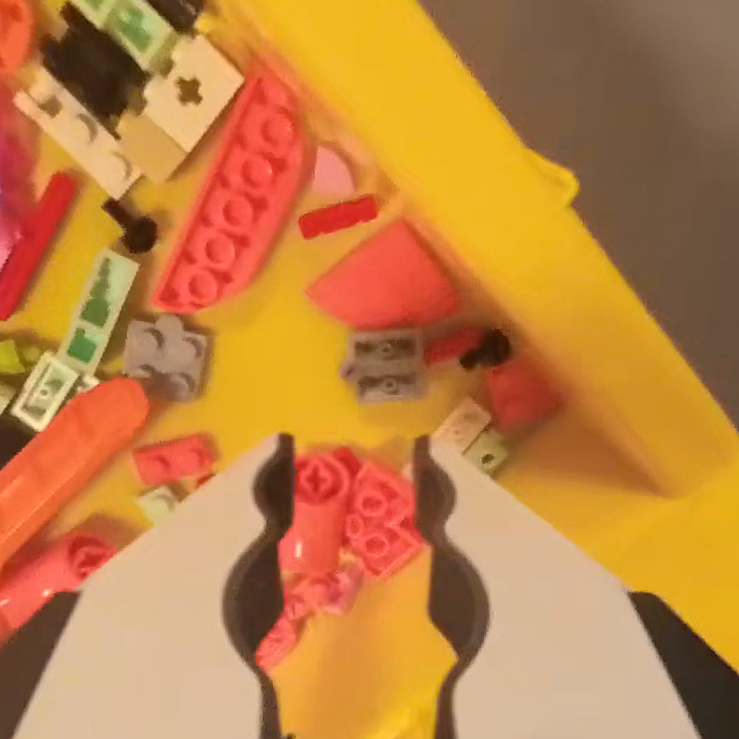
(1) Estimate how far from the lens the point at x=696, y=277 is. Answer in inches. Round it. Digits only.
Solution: 7
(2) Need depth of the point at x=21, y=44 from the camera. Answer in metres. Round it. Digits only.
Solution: 0.14
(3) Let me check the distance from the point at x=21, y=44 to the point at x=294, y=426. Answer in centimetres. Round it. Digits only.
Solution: 8
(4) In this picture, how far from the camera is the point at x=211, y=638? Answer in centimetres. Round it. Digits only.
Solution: 8
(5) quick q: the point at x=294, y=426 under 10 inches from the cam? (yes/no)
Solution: yes
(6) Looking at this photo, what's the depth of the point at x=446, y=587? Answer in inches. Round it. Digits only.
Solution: 4
